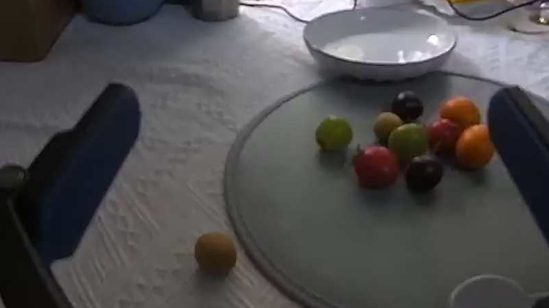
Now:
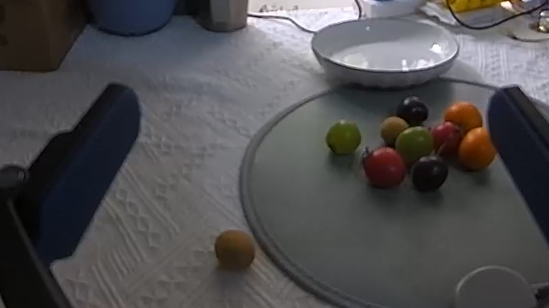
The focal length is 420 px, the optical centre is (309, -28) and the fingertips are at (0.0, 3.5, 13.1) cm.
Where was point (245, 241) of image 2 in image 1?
[227, 243]
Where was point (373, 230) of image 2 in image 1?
[363, 233]
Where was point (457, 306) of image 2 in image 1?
out of view
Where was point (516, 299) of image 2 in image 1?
out of view
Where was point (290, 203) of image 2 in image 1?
[277, 203]
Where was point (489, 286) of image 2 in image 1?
[485, 296]
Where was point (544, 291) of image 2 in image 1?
[542, 303]
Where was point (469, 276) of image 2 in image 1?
[463, 285]
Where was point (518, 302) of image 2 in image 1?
out of view
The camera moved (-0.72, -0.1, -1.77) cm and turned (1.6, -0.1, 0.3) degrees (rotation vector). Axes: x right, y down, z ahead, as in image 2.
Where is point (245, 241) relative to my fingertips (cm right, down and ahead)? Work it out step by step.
Same point in image 1: (227, 243)
Lens distortion: too large to triangulate
Estimated depth ≈ 21.3 cm
Right of the camera ≈ -3.9 cm
Down from the camera ≈ 16.2 cm
Offset = (right, down, depth) - fingertips = (-3.9, 16.2, 21.3) - (0.0, 3.5, 13.1) = (-3.9, 12.7, 8.2) cm
Would closing now pinch that exact spot? no
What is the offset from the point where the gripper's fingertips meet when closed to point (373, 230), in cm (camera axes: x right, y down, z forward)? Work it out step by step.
Same point in image 1: (363, 233)
Lens distortion: significant, but it mostly cancels in the depth
Without the rotation = (363, 233) rotated by (-1.6, 0.1, -0.3) degrees = (366, 249)
Disparity in y = 249 - 230 = 19 px
Pixels from centre = 249 - (-28) = 277 px
Depth = (focal length * move down - pixels from centre * move ahead) / disparity = (420 * (-0.1) - 277 * (-1.77)) / 19 = (-42 - (-490.29)) / 19 = 448.29 / 19 = 23.6 cm
Right of the camera ≈ 4.2 cm
Down from the camera ≈ 17.0 cm
Offset = (right, down, depth) - fingertips = (4.2, 17.0, 23.6) - (0.0, 3.5, 13.1) = (4.2, 13.5, 10.5) cm
Would closing now pinch that exact spot? no
